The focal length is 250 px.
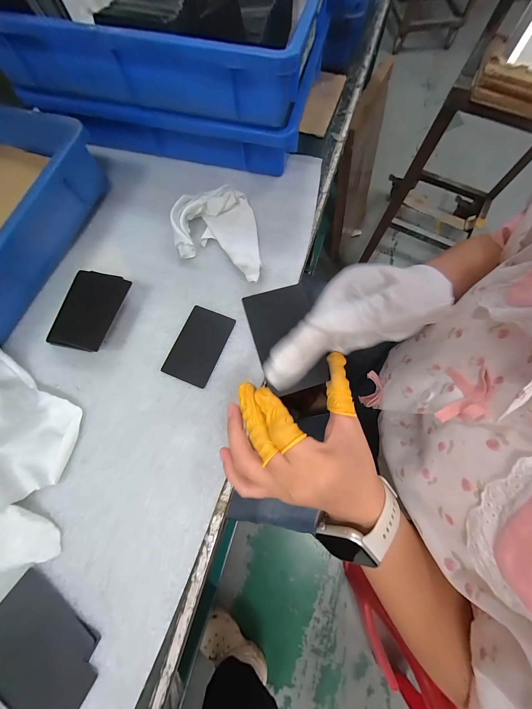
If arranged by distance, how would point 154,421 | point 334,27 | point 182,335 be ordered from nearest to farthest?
point 154,421, point 182,335, point 334,27

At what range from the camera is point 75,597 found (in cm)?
21.6

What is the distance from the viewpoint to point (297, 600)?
831mm

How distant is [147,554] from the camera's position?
223 millimetres

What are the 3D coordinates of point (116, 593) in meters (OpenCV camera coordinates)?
(-0.129, 0.206, 0.216)

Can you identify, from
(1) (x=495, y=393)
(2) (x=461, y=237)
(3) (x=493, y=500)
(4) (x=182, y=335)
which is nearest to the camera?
(3) (x=493, y=500)

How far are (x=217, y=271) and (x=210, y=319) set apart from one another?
64mm

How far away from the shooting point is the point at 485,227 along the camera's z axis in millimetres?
1032

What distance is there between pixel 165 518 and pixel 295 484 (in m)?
0.15

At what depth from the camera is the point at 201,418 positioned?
258 mm

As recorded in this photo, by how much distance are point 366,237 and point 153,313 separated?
125.9cm

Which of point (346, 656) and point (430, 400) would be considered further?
point (346, 656)

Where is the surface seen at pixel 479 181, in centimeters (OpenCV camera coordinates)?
(92.6, -75.1, 108.5)

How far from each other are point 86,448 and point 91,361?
3.55 inches

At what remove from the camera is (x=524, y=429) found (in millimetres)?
158

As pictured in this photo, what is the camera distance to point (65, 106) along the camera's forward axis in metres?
0.31

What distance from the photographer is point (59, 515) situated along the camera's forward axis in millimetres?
233

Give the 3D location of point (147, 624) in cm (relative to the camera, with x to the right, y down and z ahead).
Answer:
(-9.9, 22.6, 21.0)

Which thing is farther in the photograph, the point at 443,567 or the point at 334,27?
the point at 334,27

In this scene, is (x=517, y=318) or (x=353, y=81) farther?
(x=353, y=81)

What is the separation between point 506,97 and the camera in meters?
0.40

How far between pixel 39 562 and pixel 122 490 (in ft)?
0.27

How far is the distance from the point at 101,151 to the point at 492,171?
1.43 meters
